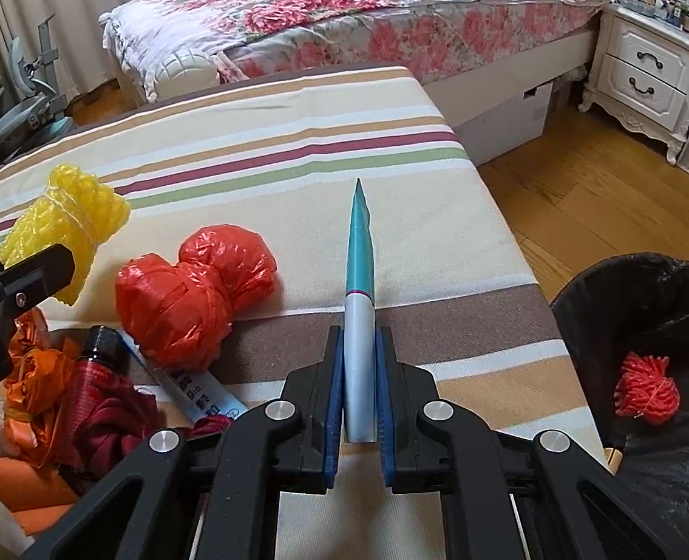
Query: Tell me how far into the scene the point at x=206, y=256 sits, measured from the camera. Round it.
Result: Around 15 centimetres.
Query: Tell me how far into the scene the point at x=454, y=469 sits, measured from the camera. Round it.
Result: Around 6 centimetres.
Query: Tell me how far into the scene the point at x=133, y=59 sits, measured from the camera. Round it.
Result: Around 53 centimetres.
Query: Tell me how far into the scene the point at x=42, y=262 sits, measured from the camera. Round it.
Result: Around 11 centimetres.
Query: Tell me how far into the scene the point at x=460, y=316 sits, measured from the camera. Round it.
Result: Around 15 centimetres.
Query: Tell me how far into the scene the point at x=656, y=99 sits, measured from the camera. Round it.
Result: Around 99 centimetres.
